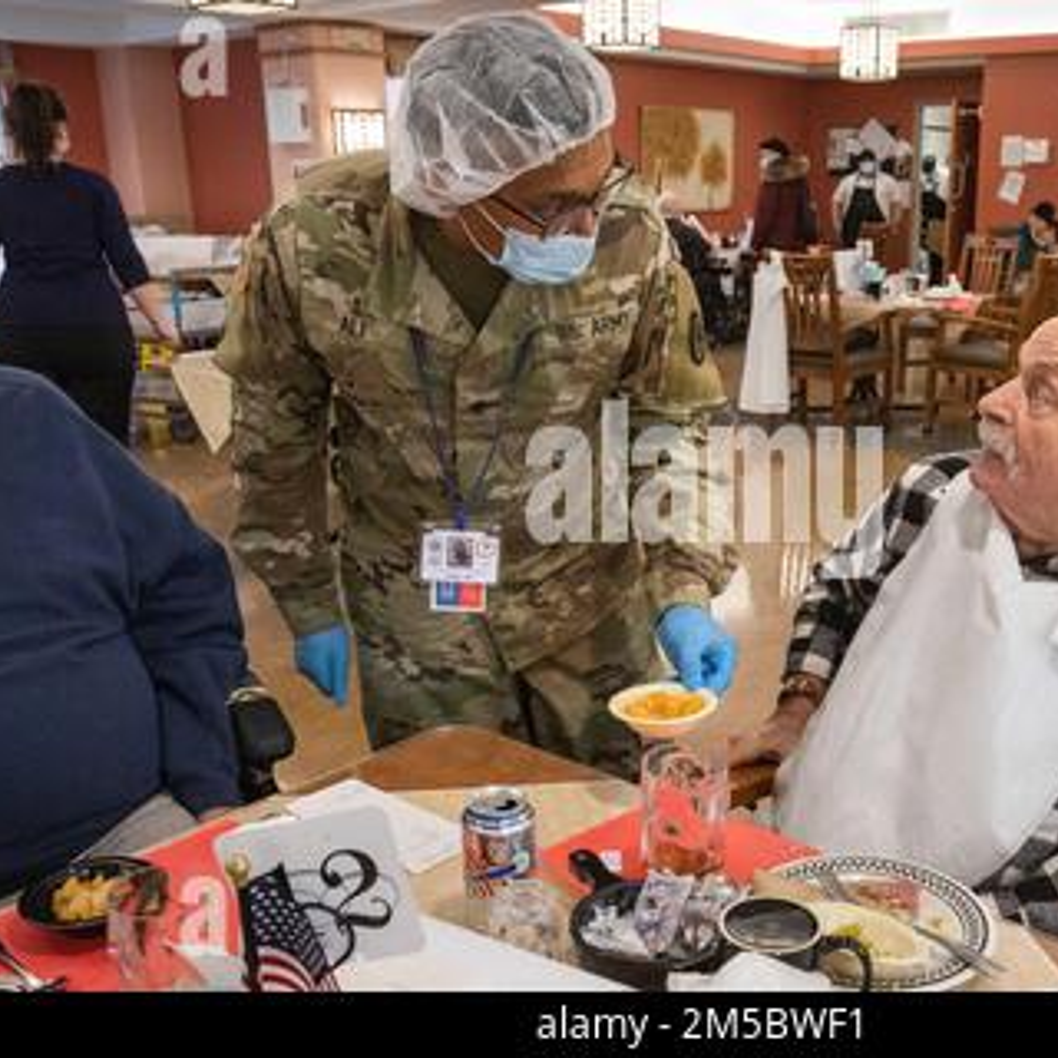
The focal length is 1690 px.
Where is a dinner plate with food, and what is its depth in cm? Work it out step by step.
Location: (891, 917)
Opposite edges: (758, 871), (990, 957)
Apparent size = sqrt((990 - 758)^2 + (957 - 871)^2) = 247 px
Real size: about 25.1 cm
Distance from the camera = focal length * real size / apparent size = 1690 * 25.1 / 247 = 171.7 cm
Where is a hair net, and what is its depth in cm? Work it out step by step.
Location: (490, 107)
Opposite edges: (391, 170), (586, 51)
Apparent size = sqrt((586 - 391)^2 + (170 - 51)^2) = 228 px
Real size: about 28.6 cm
Distance from the camera = focal length * real size / apparent size = 1690 * 28.6 / 228 = 212.0 cm
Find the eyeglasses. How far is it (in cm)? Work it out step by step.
Location: (576, 209)
Opposite edges: (530, 223), (633, 173)
Apparent size = sqrt((633 - 530)^2 + (223 - 173)^2) = 114 px
Real size: about 14.4 cm
Distance from the camera = focal length * real size / apparent size = 1690 * 14.4 / 114 = 213.5 cm
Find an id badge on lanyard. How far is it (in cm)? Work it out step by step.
Location: (454, 540)
Opposite edges: (421, 332), (457, 613)
Apparent size = sqrt((457 - 421)^2 + (613 - 332)^2) = 283 px
Real size: about 37.7 cm
Distance from the camera = focal length * real size / apparent size = 1690 * 37.7 / 283 = 225.1 cm
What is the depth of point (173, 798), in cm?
212.5
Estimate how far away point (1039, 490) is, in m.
2.067
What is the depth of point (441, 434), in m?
2.226
